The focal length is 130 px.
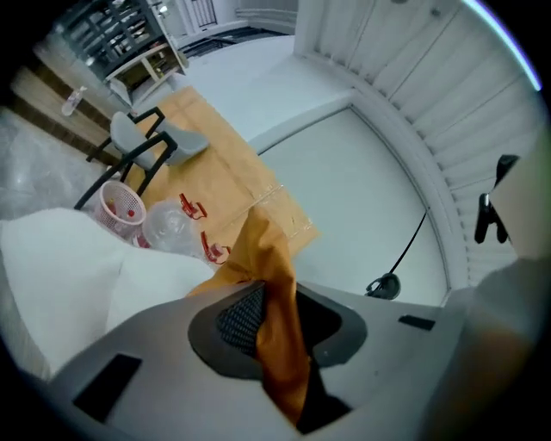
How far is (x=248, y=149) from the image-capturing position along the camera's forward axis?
2.803 feet

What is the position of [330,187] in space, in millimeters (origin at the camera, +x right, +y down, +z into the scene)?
(506, -284, 1105)

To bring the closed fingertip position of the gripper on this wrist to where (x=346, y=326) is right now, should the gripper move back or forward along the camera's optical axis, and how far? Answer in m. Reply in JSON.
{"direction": "back", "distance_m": 0.058}

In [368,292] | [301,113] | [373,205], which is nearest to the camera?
[368,292]

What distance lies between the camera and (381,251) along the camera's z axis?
41.37 inches

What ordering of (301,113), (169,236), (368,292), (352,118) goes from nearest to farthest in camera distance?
1. (169,236)
2. (368,292)
3. (301,113)
4. (352,118)

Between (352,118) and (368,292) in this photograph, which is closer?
(368,292)

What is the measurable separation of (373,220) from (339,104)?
1.39 metres

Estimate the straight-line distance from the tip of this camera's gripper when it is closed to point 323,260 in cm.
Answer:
103.7

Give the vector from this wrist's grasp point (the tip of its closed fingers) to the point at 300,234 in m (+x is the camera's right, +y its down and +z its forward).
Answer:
(0.154, 0.048, 0.693)

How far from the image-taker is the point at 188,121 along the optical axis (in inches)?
33.43

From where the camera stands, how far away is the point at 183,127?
2.755 ft

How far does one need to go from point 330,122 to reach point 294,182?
0.91 meters

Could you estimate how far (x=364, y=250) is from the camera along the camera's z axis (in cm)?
104.5

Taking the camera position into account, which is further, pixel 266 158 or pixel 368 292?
pixel 266 158

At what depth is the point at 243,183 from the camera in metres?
0.82

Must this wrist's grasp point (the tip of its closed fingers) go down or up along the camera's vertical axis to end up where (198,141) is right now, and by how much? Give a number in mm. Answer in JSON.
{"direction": "up", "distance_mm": 574}

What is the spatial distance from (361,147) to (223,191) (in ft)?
4.91

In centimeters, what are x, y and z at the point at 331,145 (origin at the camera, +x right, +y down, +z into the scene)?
(58.3, -75.8, 116.9)

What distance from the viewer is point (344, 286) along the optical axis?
0.99m

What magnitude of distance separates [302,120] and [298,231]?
3.544 feet

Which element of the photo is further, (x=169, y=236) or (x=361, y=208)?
(x=361, y=208)

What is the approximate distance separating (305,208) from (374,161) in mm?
1040

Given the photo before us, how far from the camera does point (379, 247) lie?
1.05 meters

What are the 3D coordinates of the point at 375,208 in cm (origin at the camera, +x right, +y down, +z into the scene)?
(101.4, -10.7, 110.3)

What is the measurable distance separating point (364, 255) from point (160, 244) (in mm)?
1492

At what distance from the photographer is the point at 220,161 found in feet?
2.72
